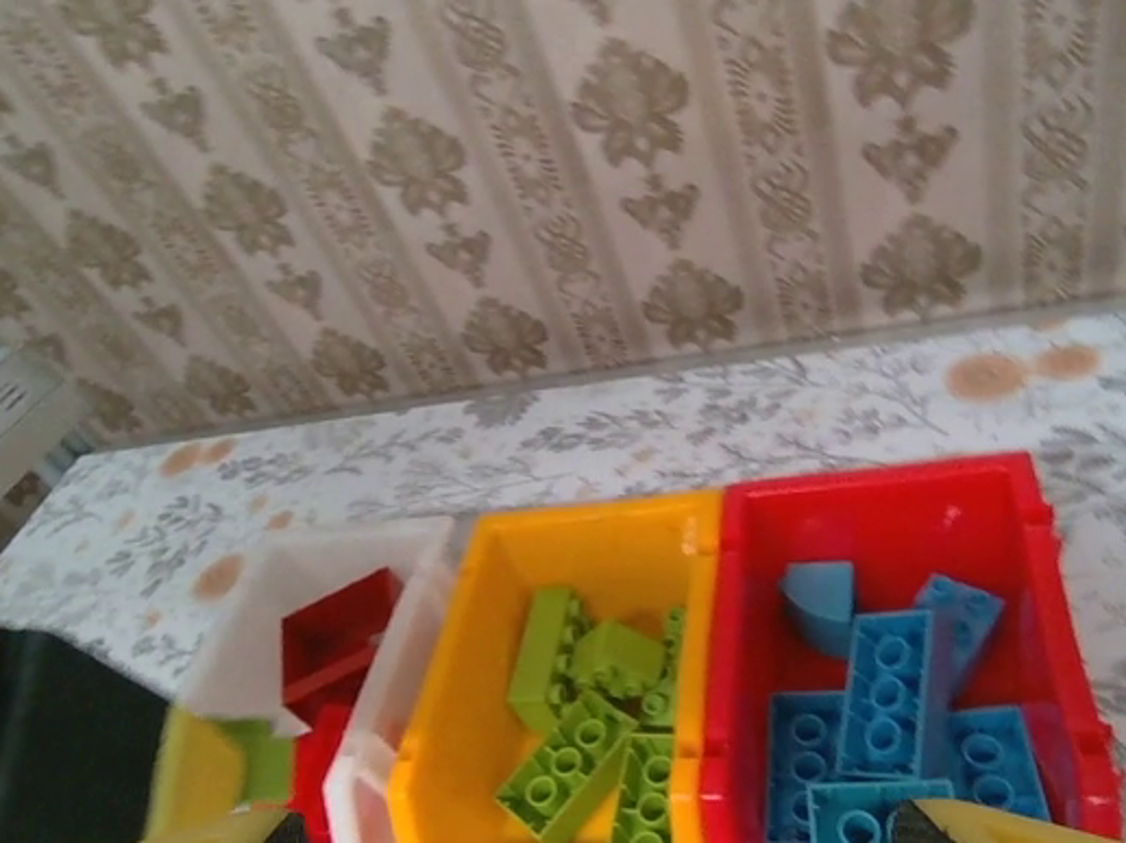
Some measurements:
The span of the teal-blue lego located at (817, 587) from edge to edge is 0.03 meters.
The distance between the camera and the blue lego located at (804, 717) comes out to 0.34 meters.
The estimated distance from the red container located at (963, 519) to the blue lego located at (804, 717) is 0.10 meters.
